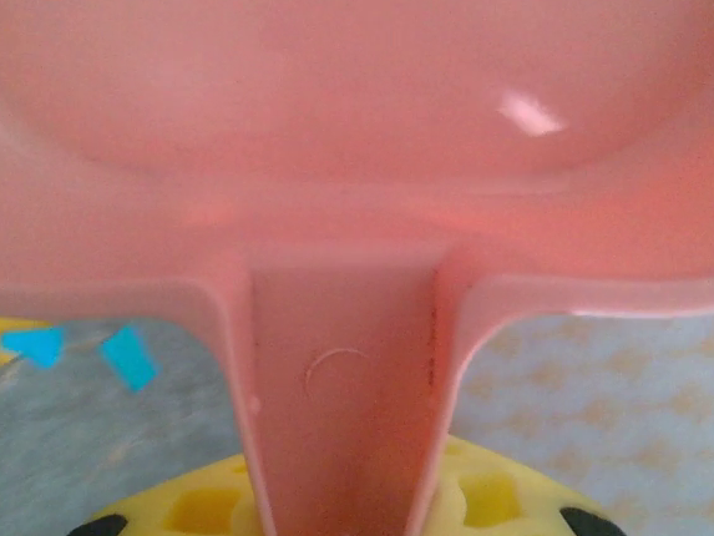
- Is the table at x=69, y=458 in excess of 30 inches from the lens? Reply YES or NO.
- NO.
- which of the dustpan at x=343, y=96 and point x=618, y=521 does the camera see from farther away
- I think point x=618, y=521.
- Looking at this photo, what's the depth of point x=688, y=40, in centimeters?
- Maybe 7.3 centimeters.
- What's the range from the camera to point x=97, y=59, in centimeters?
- Estimated at 7.3 centimeters.
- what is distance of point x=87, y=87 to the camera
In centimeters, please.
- I'd estimate 7.4 centimeters.
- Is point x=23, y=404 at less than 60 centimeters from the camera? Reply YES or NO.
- YES.
